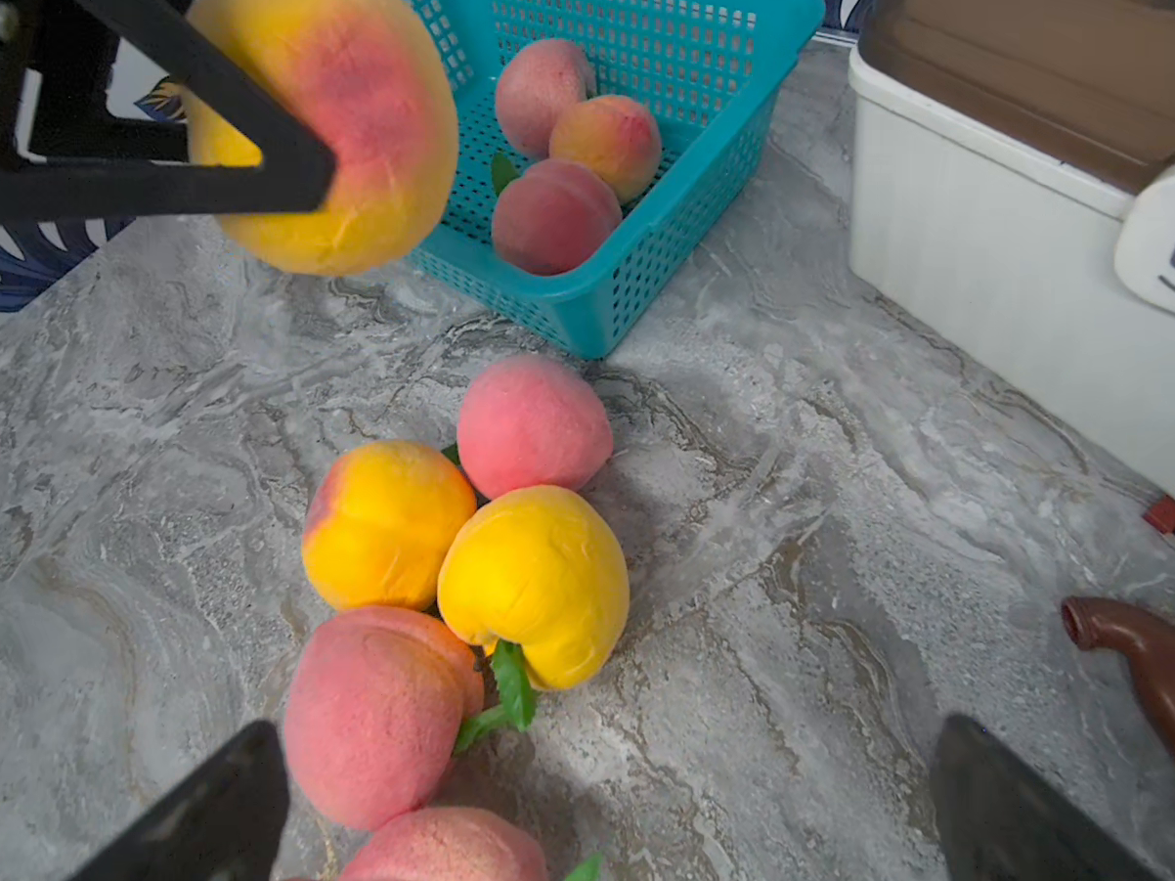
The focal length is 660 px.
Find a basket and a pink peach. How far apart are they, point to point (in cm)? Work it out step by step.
Basket: at (692, 39), depth ≈ 45.1 cm
Pink peach: at (549, 80), depth ≈ 45.7 cm
Difference in the image plane ≈ 10.1 cm
Depth difference = 45.7 − 45.1 = 0.6 cm
Total distance = √(difference in the image plane² + depth difference²) = √(10.1² + 0.6²) = 10.1 cm
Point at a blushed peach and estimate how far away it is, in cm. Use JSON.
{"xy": [308, 22], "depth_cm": 15.7}
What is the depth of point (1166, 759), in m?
0.25
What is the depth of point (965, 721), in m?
0.09
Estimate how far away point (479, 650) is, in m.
0.29
